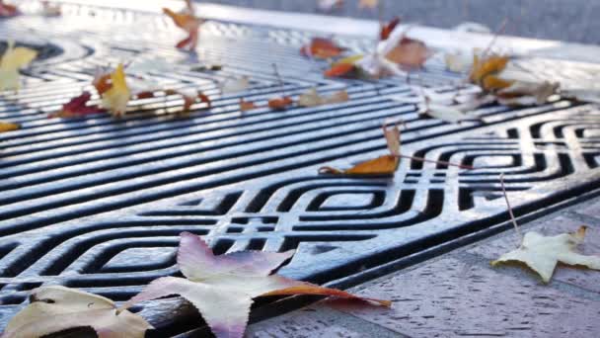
Q1. What's the camera's distance to the small leaf fragment near (377, 162)?
a) 160.3 cm
b) 93.3 cm
c) 54.3 cm
A1. b) 93.3 cm

Q2. What's the camera's distance to the pink tinted leaf near (224, 264)?
a) 39.0 cm
b) 136.4 cm
c) 72.9 cm
d) 255.1 cm
A2. c) 72.9 cm

Q3. What's the camera's distance to the leaf stem near (437, 162)?
a) 94.1 cm
b) 171.0 cm
A3. a) 94.1 cm

Q4. What's the camera's distance to pixel (222, 164)?
a) 96.6 cm
b) 45.0 cm
A4. a) 96.6 cm

Q5. What's the camera's distance to pixel (59, 218)?
a) 84.0 cm
b) 179.8 cm
A5. a) 84.0 cm

